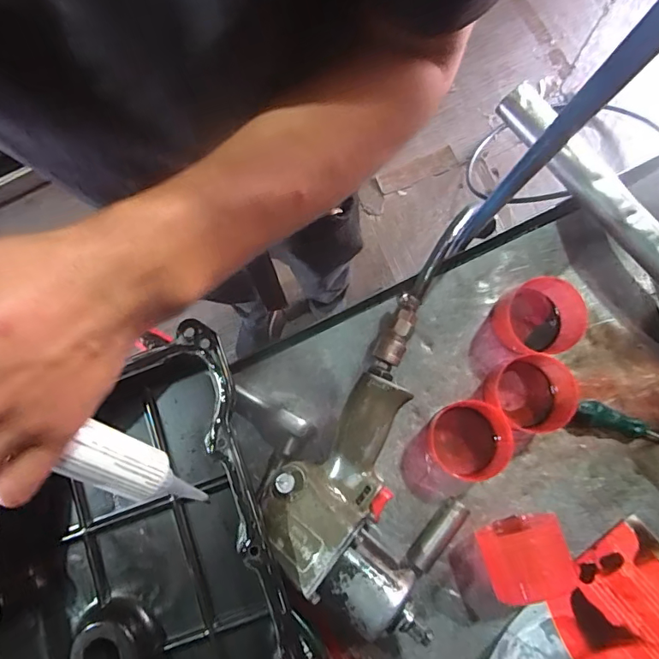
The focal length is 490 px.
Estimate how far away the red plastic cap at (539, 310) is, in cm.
43.3
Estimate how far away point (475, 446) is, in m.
0.404
